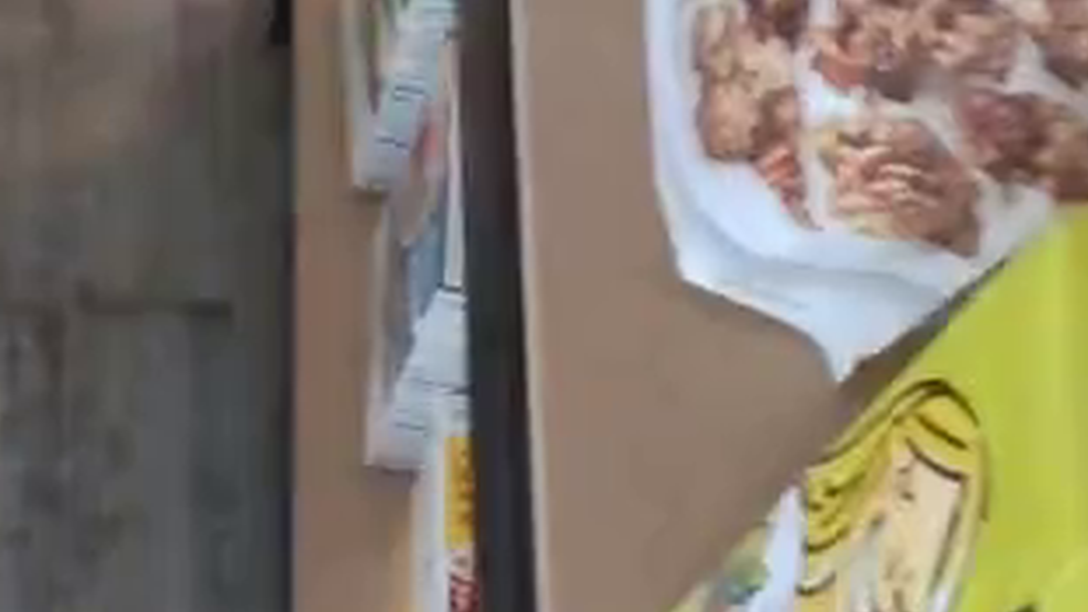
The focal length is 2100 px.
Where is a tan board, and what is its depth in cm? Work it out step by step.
Location: (592, 239)
Edges: (529, 382), (823, 370)
Apparent size = √((823 - 529)² + (382 - 370)²) = 294 px
Actual size ≈ 5.3 cm
Depth = focal length · actual size / apparent size = 2100 · 5.3 / 294 = 37.9 cm
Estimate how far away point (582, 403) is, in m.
0.365
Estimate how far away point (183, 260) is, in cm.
115.2
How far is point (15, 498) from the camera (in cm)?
107.9
